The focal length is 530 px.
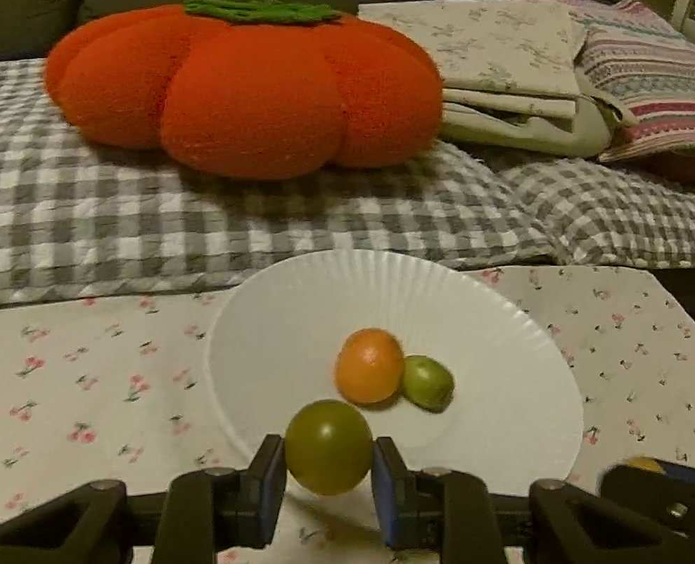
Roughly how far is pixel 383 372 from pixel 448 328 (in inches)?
3.01

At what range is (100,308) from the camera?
0.315m

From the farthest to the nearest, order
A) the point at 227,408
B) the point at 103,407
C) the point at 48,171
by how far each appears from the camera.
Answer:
the point at 48,171 > the point at 103,407 > the point at 227,408

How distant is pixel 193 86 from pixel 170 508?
0.298m

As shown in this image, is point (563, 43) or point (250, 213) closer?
point (250, 213)

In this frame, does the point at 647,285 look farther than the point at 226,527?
Yes

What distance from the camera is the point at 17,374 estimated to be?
26.3cm

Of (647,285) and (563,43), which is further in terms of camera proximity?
(563,43)

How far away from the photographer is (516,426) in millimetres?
277

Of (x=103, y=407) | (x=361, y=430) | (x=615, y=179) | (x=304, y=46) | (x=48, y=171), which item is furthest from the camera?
(x=615, y=179)

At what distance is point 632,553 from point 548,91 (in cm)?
59.4

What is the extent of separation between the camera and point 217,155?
0.334 metres

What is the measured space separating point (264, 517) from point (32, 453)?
0.633 ft

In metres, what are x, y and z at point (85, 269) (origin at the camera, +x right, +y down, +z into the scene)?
(-0.173, -0.011, 0.316)

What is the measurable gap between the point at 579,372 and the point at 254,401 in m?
0.243

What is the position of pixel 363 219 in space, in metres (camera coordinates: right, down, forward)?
(0.012, -0.048, 0.402)

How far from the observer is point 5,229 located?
300mm

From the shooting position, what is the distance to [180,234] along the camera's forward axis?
1.129 feet

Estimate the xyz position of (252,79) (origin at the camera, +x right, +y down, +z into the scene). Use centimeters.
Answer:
(-6.2, -13.6, 32.9)

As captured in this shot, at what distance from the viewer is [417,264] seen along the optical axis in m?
0.358

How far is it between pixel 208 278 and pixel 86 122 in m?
0.151

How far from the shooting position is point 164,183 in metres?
0.359

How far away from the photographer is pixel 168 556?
0.068 m
